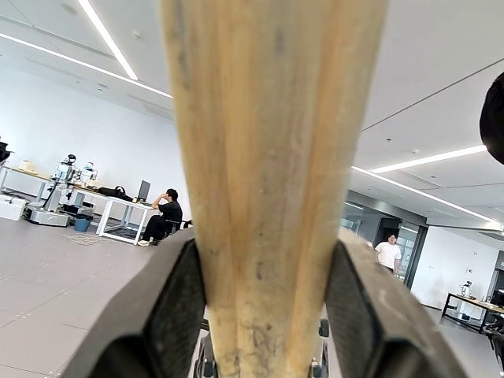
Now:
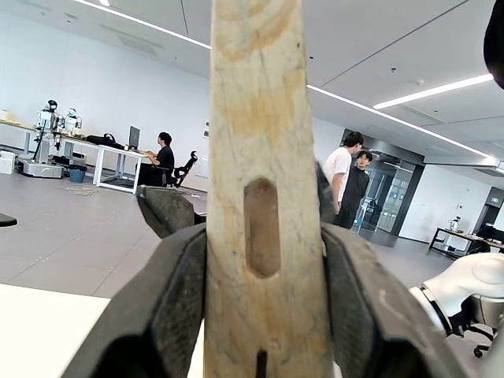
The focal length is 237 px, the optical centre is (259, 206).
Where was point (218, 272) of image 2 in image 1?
moved
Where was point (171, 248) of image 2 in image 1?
on the gripper
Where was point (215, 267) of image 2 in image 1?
moved
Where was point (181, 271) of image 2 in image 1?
on the gripper
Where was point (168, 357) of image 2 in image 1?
on the gripper
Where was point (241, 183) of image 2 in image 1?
out of view
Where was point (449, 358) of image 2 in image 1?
on the gripper
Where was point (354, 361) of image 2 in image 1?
on the gripper
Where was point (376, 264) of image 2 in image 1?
on the gripper
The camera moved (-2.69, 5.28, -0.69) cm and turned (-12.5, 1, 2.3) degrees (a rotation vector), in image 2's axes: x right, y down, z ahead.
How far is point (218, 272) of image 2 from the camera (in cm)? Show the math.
Match in image 1: it moved, so can't triangulate
Estimated depth ≈ 7.7 cm
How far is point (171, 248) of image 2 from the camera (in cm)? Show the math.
Match in image 1: it moves with the camera, so can't triangulate
Estimated depth ≈ 7.0 cm
